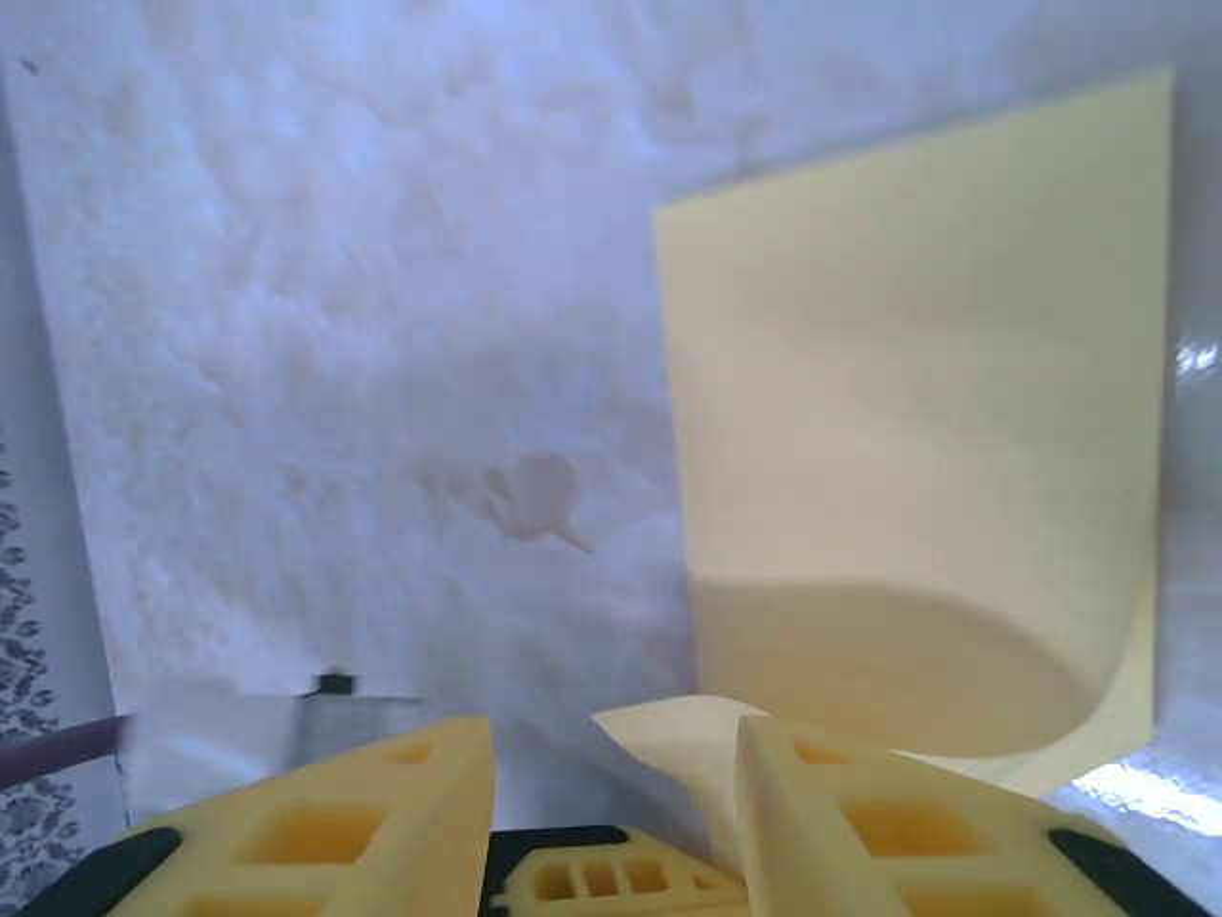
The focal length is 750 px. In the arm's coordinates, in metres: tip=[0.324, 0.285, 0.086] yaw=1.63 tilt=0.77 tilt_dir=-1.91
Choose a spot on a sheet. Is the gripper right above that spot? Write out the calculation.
Sheet: pixel (917, 480)
Spot straight below the gripper: (875, 587)
Offset right in the image ~ 0.007 m
Offset up in the image ~ 0.024 m
Image right, in the arm's axes = (cos(yaw), sin(yaw)) = (cos(1.63), sin(1.63)) = (-0.059, 0.998)
Image up, in the arm's axes = (-sin(yaw), cos(yaw)) = (-0.998, -0.059)
Move = offset right * image right + offset up * image up = 0.007 * (-0.059, 0.998) + 0.024 * (-0.998, -0.059) = (-0.024, 0.006) m
New position = tip + move = (0.324, 0.285) + (-0.024, 0.006) = (0.300, 0.291) m
Distance to move = sqrt((-0.024)**2 + 0.006**2) = 0.025 m
Lined up (within 0.02 m)? 0.025 >= 0.02, so no
